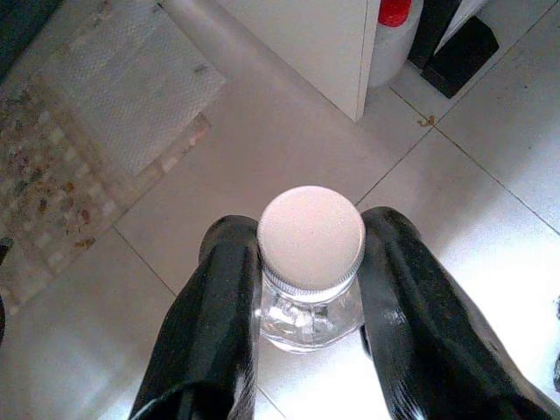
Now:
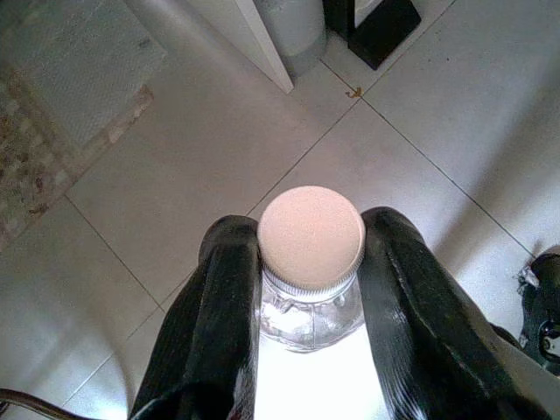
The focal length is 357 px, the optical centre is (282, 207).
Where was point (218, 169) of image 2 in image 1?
hidden
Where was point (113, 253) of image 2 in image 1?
[167, 287]
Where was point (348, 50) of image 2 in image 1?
[421, 78]
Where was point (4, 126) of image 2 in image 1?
[47, 155]
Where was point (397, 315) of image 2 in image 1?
on the gripper
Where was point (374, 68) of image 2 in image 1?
[449, 96]
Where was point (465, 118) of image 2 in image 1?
[546, 147]
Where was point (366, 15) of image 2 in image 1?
[444, 43]
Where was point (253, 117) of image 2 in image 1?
[319, 146]
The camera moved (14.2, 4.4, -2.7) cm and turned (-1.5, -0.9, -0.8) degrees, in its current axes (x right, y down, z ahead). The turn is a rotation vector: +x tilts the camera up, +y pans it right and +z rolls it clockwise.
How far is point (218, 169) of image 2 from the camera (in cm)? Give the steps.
Same point in image 1: hidden, so can't triangulate
Estimated depth ≈ 72.4 cm
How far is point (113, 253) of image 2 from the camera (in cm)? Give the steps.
Same point in image 1: (167, 287)
Lens distortion: small
With the camera's turn undone = (167, 287) rotated by (1.5, 0.9, 0.8) degrees = (173, 275)
Parallax in x = 173 - 113 = 60 px
Pixels from centre = 173 - 282 = -109 px
Depth = (focal length · move right - pixels from centre · move ahead) / parallax = (357 · 14.2 - (-109) · (-2.7)) / 60 = (5069.4 - 294.3) / 60 = 4775.1 / 60 = 79.6 cm
